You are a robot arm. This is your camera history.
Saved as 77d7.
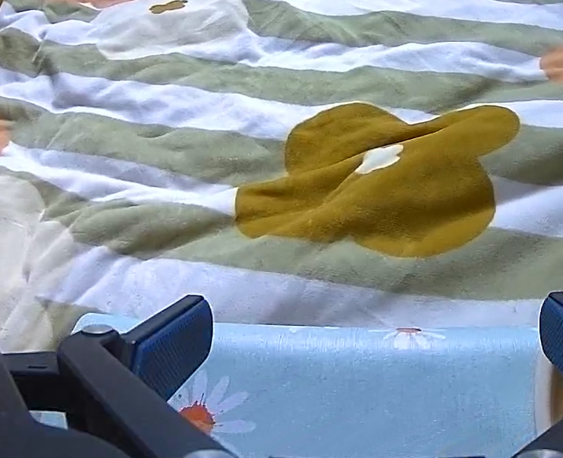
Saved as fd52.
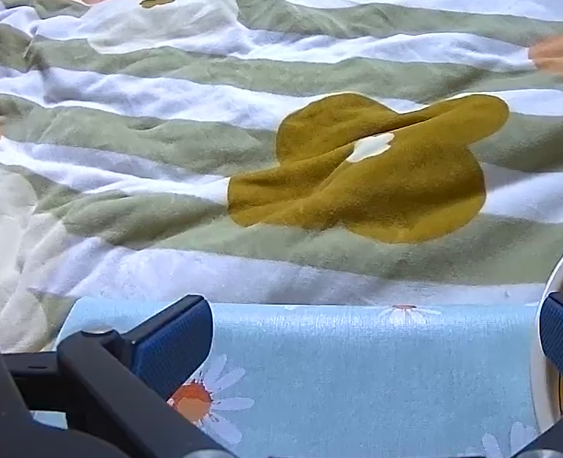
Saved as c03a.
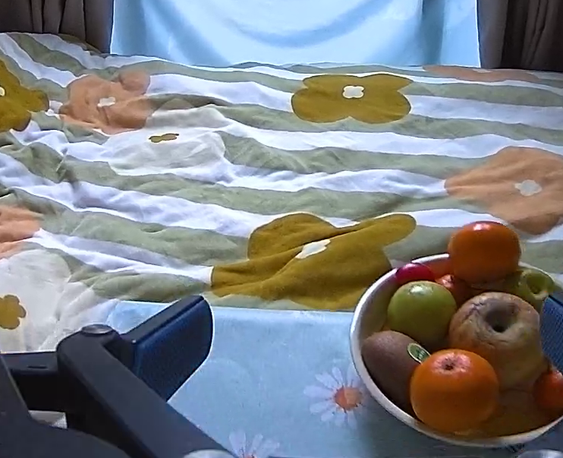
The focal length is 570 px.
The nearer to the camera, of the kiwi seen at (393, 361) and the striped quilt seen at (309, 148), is the kiwi.
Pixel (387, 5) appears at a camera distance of 153.5 centimeters.
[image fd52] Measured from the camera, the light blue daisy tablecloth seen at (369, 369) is 24.2 centimeters away.
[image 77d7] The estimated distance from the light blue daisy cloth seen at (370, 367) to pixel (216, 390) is 7.0 centimeters.
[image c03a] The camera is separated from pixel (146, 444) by 7.2 centimeters.
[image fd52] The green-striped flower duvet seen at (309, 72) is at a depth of 68.5 centimeters.
